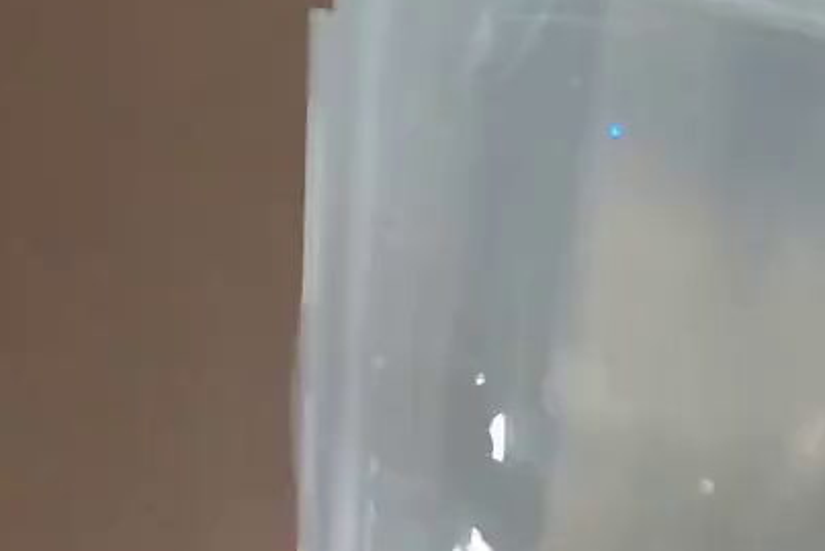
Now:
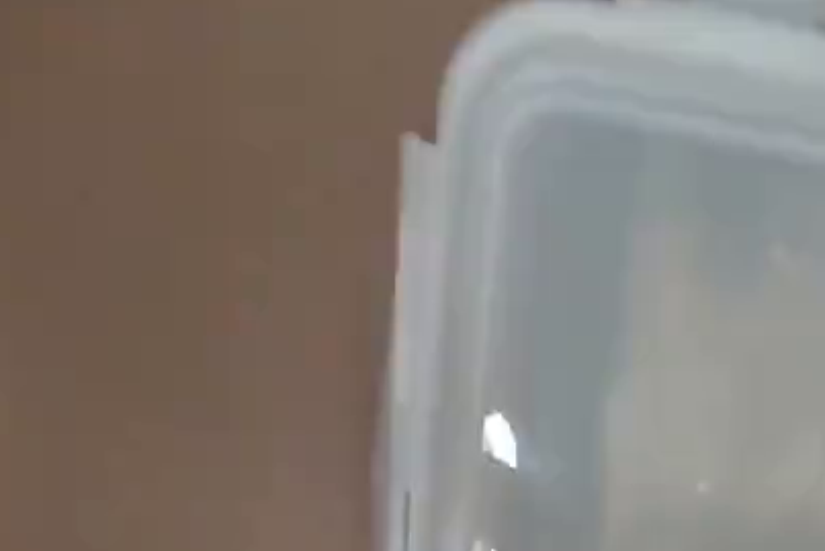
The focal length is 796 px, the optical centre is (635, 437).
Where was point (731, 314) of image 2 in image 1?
[687, 251]
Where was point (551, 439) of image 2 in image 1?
[499, 379]
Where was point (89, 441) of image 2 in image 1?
[25, 374]
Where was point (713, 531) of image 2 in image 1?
[667, 481]
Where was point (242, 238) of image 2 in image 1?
[182, 161]
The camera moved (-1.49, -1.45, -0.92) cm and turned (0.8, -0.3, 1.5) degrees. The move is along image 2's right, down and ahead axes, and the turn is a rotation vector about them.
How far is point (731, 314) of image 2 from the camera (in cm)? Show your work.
In image 1: (687, 251)
Lens distortion: small
Without the rotation = (687, 251) rotated by (-0.8, 0.3, -1.5) degrees = (686, 261)
Disparity in y = 261 - 314 = -53 px
Pixels from centre = 261 - 437 = -176 px
Depth = (focal length * move down - pixels from centre * move ahead) / disparity = (796 * (-1.45) - (-176) * (-0.92)) / (-53) = (-1154.2 - 161.92) / (-53) = -1316.12 / (-53) = 24.8 cm
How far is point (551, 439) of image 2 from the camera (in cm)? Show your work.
In image 1: (499, 379)
Lens distortion: small
Without the rotation = (499, 379) rotated by (-0.8, 0.3, -1.5) degrees = (502, 394)
Disparity in x = 502 - 551 = -49 px
Pixels from centre = 502 - 635 = -133 px
Depth = (focal length * move right - pixels from centre * move ahead) / disparity = (796 * (-1.49) - (-133) * (-0.92)) / (-49) = (-1186.04 - 122.36) / (-49) = -1308.4 / (-49) = 26.7 cm
